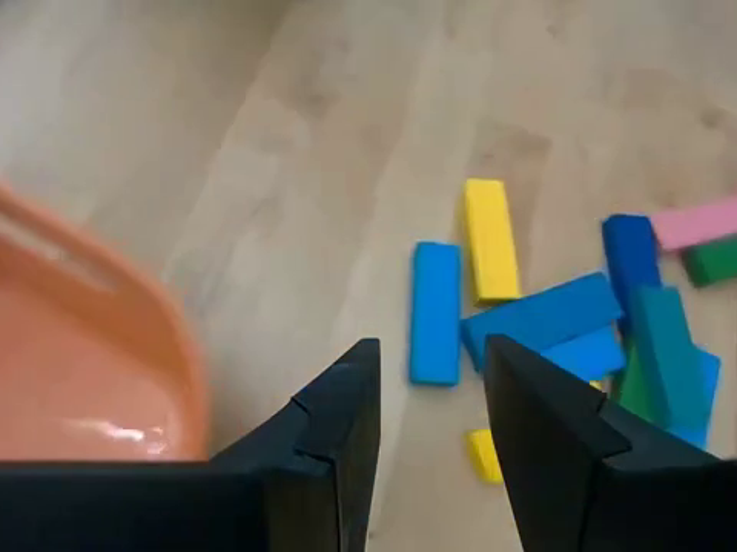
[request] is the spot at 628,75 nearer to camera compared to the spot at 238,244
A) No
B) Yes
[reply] A) No
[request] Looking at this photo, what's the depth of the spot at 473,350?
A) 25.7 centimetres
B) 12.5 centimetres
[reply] A) 25.7 centimetres
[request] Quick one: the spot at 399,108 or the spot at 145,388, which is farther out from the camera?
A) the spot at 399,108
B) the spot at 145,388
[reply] A) the spot at 399,108
